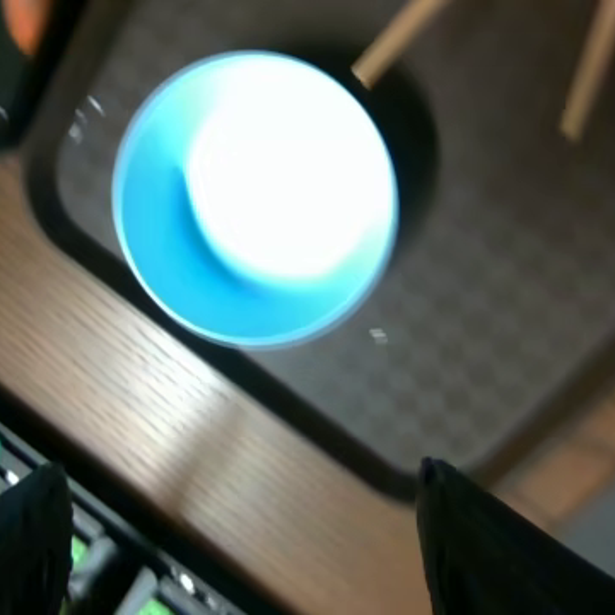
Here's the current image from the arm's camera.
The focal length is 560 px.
gap between jaw tips and the light-blue cup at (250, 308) in centimetres? Leave out the unit.

17.5

